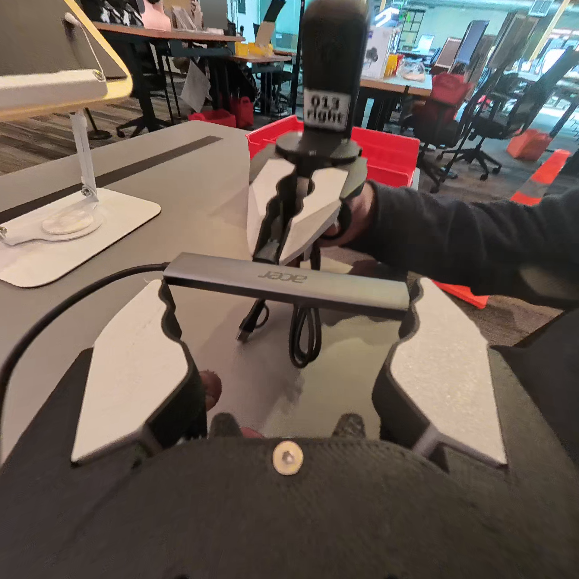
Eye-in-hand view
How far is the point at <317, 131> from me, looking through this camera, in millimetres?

About 227 mm

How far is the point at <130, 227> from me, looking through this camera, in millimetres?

About 379 mm

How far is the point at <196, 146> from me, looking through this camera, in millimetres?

About 662 mm

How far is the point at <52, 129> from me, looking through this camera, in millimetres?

About 2631 mm

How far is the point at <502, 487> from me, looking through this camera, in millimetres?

About 48 mm

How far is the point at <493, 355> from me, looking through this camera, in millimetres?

About 75 mm

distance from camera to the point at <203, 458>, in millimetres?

About 49 mm

